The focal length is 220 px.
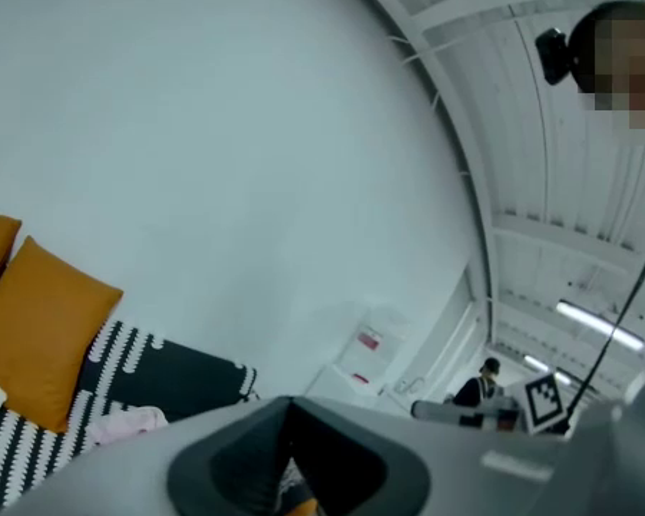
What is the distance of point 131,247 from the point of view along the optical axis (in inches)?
26.88

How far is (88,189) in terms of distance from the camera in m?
0.546

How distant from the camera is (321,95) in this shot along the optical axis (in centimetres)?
112.6

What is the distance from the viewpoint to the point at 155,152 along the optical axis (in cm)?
70.0
